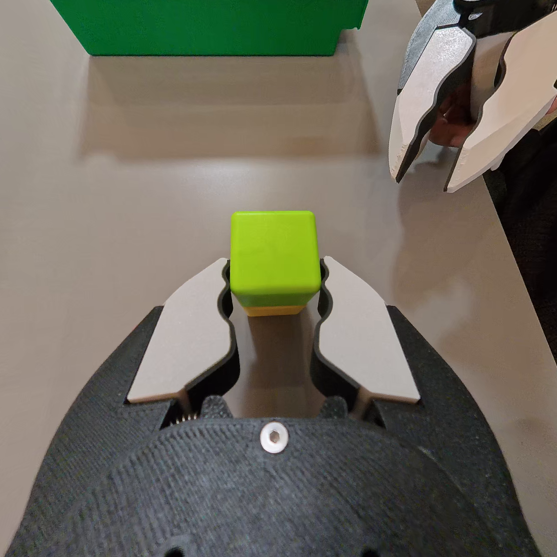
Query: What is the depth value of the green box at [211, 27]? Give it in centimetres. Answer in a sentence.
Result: Measured from the camera, the green box at [211, 27] is 23.0 cm away.
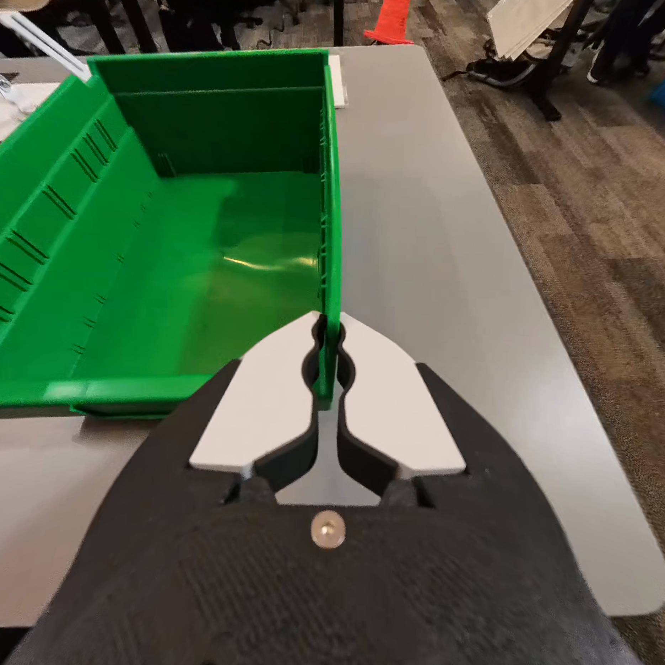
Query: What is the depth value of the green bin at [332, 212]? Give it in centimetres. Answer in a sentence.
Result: Measured from the camera, the green bin at [332, 212] is 14.4 cm away.
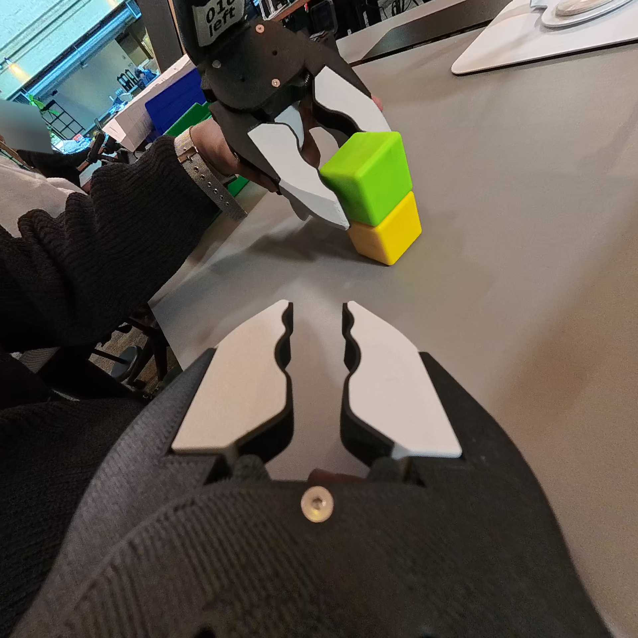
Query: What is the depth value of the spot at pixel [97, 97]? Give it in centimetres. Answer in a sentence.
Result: Measured from the camera, the spot at pixel [97, 97] is 474.1 cm away.
